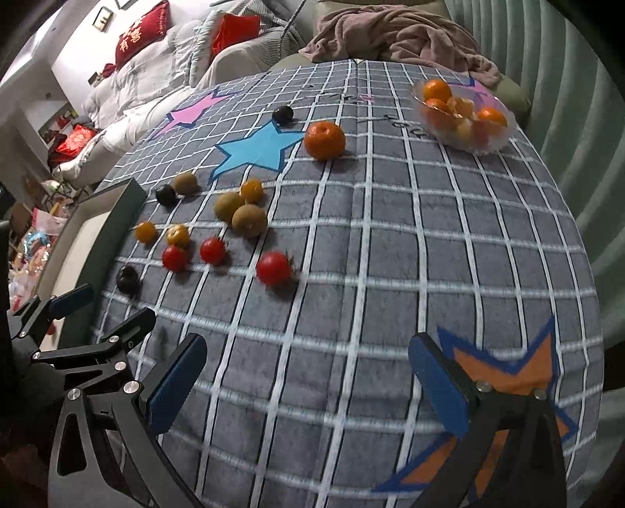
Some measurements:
Q1. which of pixel (150, 188) and pixel (115, 308) does the camera see from farther away
A1. pixel (150, 188)

Q2. I need to know if pixel (251, 249) is closer than 11 centimetres to the camera.
A2. no

Q3. What distance is pixel (340, 382) from the camera at in centimetres? Just the number.
A3. 12.0

Q4. At what distance from the camera does pixel (133, 394) appear in centimetres? Just the number.
A4. 5.8

